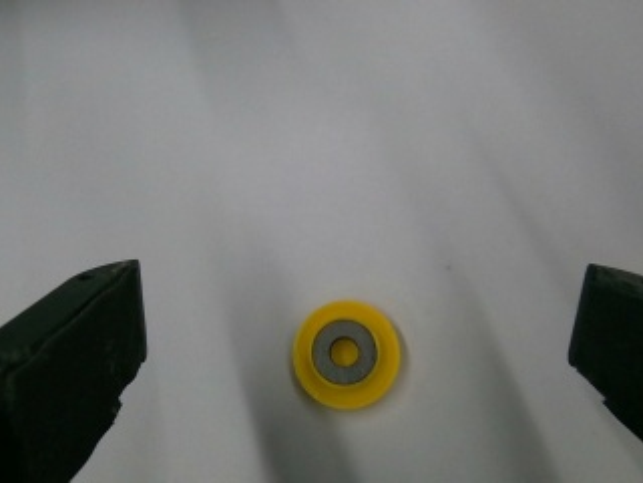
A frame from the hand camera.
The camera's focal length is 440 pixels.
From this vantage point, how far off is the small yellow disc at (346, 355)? about 12.4 centimetres
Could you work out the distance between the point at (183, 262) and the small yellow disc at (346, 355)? about 6.2 centimetres
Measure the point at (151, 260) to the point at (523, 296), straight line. about 11.7 centimetres
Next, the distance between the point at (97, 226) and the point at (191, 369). about 6.4 centimetres
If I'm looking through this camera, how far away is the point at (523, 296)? about 12.7 centimetres
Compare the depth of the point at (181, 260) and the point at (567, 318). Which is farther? the point at (181, 260)
